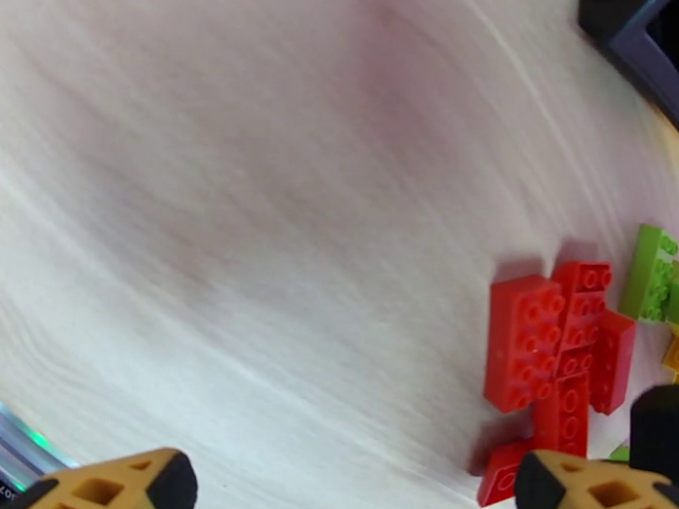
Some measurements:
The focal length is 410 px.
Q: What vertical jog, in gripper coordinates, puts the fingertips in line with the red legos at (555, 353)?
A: 3.8 cm down
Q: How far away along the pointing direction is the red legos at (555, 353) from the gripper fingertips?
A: 9.1 cm
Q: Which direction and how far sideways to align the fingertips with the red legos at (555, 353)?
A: 10.3 cm right
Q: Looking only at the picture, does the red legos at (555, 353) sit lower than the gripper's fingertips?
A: no
